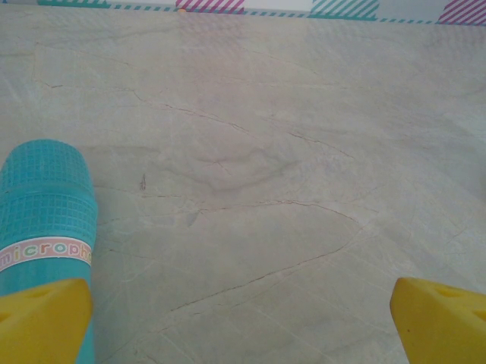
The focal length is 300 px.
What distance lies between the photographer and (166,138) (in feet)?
0.716

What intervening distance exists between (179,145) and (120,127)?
4.9 cm

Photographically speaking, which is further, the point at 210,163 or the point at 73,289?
the point at 210,163

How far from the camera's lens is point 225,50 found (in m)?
0.301

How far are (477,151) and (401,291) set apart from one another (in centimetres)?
19.8

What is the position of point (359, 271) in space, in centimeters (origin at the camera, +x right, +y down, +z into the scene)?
(6.6, 4.8, 16.2)

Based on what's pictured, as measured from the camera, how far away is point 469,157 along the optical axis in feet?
0.733

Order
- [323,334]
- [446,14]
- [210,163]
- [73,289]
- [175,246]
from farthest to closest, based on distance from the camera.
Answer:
1. [446,14]
2. [210,163]
3. [175,246]
4. [323,334]
5. [73,289]

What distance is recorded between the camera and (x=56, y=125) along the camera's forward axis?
0.724 feet

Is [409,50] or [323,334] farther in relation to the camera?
[409,50]

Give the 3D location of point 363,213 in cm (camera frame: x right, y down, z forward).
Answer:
(7.8, 1.9, 18.6)

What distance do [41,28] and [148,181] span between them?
0.251 metres

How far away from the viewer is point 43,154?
147 mm

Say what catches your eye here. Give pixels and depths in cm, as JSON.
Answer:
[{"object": "teal microphone", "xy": [47, 220], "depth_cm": 12.8}]

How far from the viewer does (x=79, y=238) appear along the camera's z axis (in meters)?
0.134

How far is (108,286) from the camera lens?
0.150 metres

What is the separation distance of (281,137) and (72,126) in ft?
0.515

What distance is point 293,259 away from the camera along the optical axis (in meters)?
0.165
